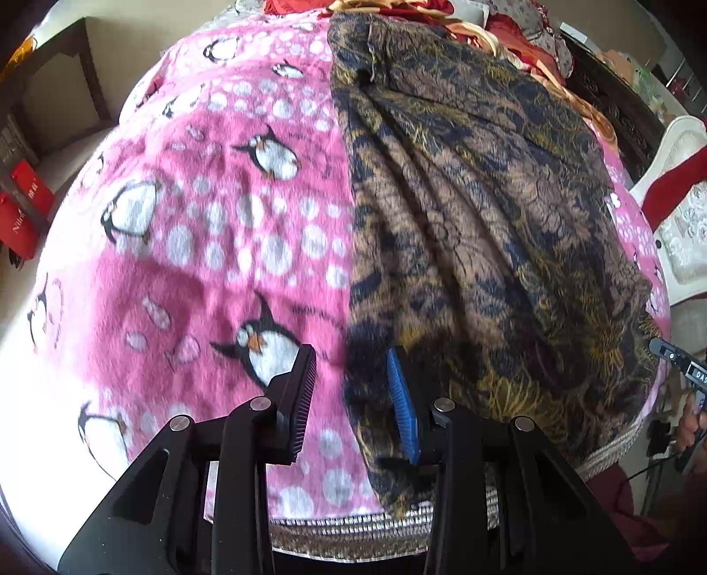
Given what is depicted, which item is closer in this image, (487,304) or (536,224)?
(487,304)

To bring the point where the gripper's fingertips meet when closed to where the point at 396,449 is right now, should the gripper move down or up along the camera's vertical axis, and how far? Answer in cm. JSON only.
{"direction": "down", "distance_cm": 3.9}

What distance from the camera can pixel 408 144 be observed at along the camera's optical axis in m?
0.198

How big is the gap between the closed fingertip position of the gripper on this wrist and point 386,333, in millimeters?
24

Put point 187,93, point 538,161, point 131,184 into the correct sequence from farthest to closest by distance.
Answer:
point 538,161, point 187,93, point 131,184

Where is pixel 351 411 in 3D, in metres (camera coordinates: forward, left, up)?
(0.121, -0.001, -0.058)

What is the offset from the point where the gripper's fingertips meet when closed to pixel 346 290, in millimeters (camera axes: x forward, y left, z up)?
(24, 2, 34)

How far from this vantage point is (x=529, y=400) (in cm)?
13.3

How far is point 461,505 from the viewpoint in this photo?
4.3 cm

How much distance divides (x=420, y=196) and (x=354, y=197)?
0.149 feet

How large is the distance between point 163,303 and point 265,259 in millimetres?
63

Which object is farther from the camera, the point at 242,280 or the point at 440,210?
the point at 440,210

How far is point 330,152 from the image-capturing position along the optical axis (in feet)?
0.622

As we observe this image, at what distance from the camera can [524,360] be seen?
0.143 m

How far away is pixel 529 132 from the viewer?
0.785ft

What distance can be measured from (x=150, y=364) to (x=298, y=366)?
0.264 feet

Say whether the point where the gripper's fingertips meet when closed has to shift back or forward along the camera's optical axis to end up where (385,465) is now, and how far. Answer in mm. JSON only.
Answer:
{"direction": "back", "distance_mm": 24}

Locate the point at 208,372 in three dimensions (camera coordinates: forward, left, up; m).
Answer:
(0.117, 0.070, -0.041)

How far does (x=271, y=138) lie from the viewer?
0.588 feet

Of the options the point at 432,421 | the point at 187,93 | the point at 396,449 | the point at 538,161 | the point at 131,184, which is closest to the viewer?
the point at 432,421

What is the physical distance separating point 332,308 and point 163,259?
4.03 inches

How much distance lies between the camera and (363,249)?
14.8 cm

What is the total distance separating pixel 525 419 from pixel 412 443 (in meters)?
0.039

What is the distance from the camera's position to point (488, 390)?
13.5 cm

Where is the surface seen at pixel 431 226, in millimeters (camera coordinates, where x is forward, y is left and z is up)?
(170, -54, 42)

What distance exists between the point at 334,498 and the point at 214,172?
20.9 centimetres

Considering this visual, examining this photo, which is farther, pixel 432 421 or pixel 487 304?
pixel 487 304
